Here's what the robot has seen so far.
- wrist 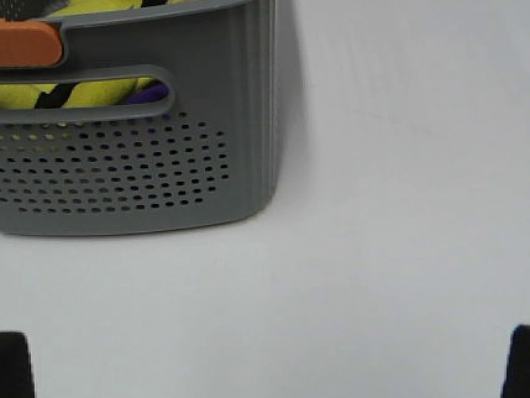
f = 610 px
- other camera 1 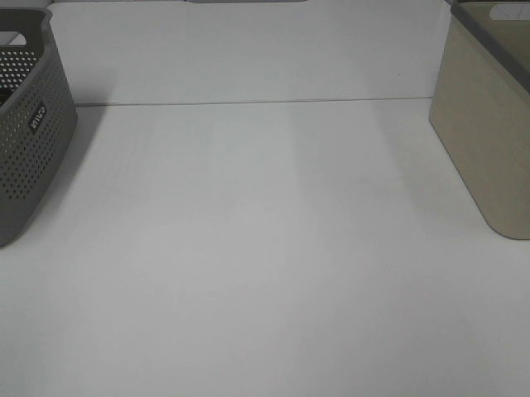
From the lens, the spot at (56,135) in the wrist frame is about 35.4 cm away.
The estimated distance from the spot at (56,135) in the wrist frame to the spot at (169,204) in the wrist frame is 8.9 cm.
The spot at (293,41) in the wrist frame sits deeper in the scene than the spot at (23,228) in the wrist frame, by 14.7 cm.
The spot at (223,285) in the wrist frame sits 40.9 cm from the camera.
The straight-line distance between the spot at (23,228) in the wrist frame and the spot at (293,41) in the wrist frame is 29.9 cm.
